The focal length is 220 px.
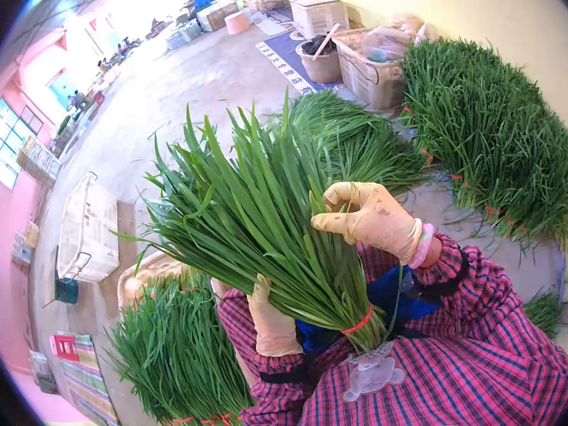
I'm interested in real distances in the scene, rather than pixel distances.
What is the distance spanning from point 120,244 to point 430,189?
6.670ft

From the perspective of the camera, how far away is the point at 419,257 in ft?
0.679

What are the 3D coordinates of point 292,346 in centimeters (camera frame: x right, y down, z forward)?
(1.0, 21.5, 30.4)

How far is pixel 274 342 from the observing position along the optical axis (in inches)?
11.44

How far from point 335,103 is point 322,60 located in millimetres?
508

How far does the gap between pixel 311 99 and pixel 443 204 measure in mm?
757

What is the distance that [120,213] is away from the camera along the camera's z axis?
1.324m

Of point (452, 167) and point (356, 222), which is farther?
point (452, 167)

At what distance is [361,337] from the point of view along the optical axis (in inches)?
12.71

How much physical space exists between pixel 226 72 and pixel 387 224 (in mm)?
2047

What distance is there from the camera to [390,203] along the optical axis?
0.742 feet

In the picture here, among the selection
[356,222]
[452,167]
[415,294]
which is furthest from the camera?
[452,167]

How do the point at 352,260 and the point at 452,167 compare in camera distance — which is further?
the point at 452,167

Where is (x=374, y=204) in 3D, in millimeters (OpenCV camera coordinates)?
(99, -10, 226)

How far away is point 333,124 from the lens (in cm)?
85.3

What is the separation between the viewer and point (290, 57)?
56.25 inches

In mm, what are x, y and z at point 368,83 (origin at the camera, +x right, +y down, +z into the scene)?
(411, -645, 891)

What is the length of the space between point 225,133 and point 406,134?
104.5cm

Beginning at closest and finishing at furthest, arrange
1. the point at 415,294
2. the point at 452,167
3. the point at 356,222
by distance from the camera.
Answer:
the point at 356,222, the point at 415,294, the point at 452,167

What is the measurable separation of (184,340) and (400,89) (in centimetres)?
136.2

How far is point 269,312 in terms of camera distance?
293mm

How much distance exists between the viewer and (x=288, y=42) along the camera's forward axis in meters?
1.614
